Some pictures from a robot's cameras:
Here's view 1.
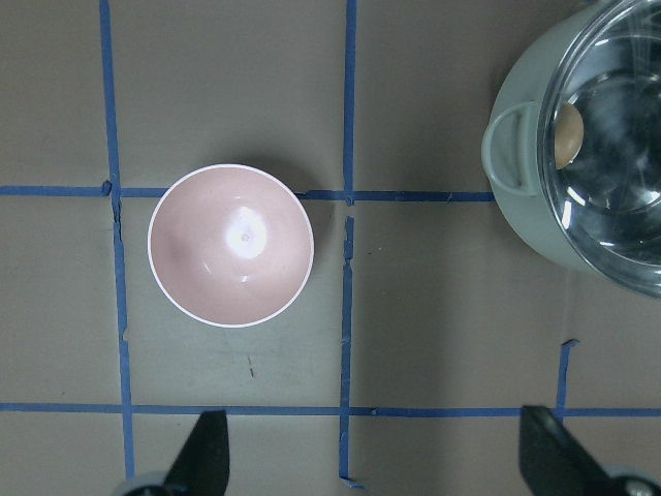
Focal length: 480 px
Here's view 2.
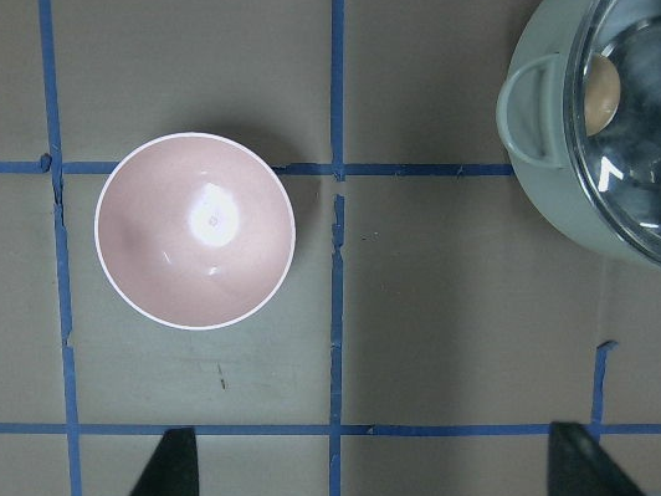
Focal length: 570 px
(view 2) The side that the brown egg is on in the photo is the right.
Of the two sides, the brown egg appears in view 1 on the right.
